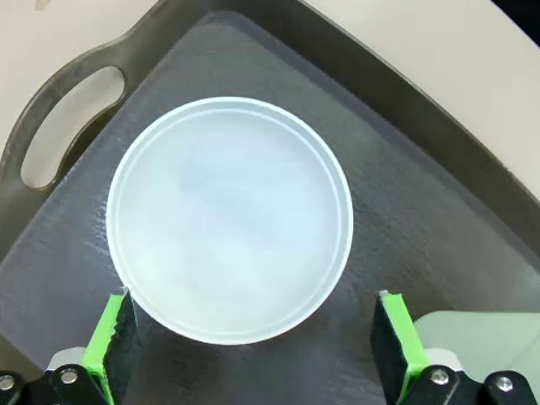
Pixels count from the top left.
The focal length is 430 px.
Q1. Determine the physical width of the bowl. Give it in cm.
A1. Roughly 11 centimeters.

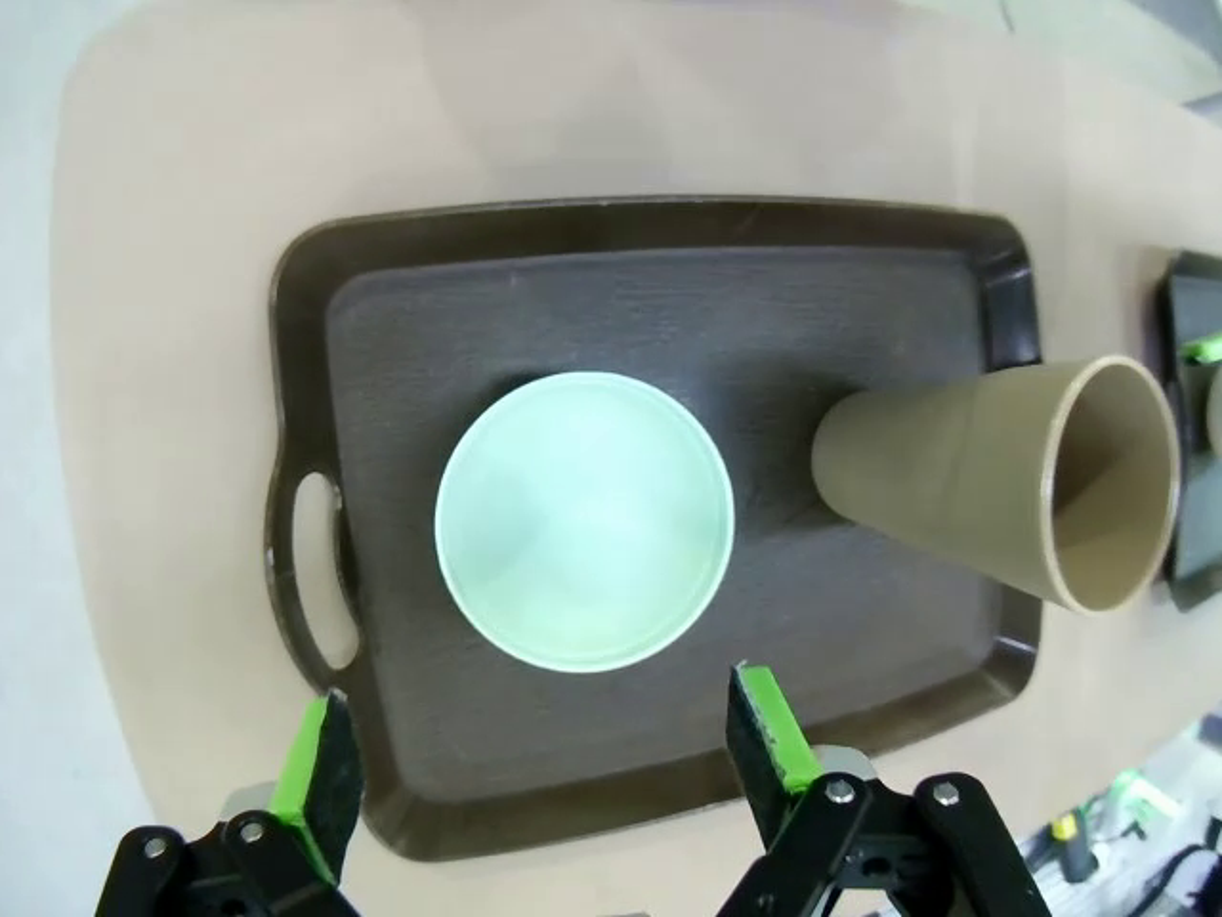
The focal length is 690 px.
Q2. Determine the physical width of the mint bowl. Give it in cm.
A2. Roughly 12 centimeters.

